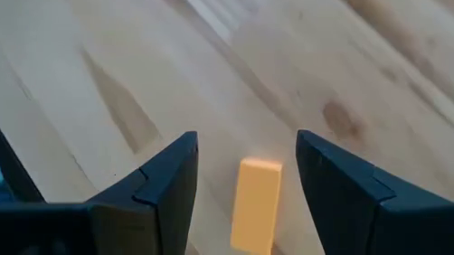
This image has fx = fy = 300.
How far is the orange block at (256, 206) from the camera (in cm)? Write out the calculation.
Physical span ≈ 3.1 cm
Endpoints: (233, 203), (278, 209)
Span in the image = sqrt((278 - 233)^2 + (209 - 203)^2) = 45 px
Distance = focal length * physical span / span in the image = 300 * 3.1 / 45 = 20.7 cm
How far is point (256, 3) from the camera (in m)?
0.24
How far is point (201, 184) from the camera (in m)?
0.24
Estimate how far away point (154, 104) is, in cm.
26.1
